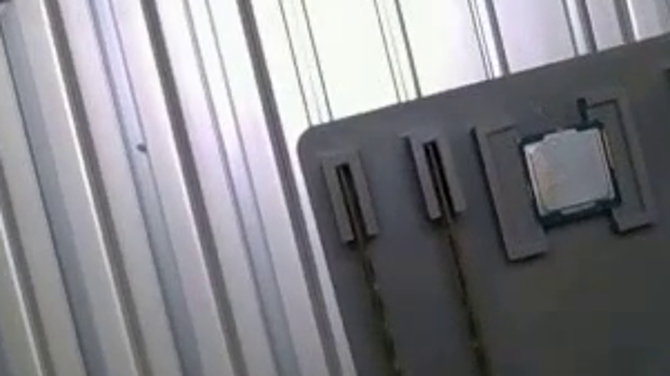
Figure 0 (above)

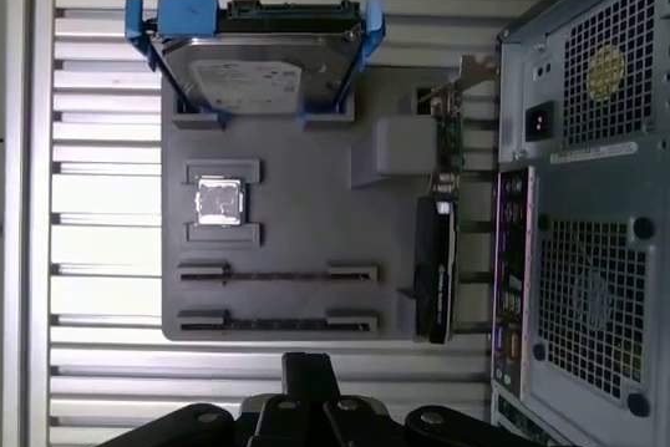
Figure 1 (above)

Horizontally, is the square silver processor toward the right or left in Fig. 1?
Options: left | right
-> left
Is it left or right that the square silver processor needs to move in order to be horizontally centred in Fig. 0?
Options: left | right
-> left
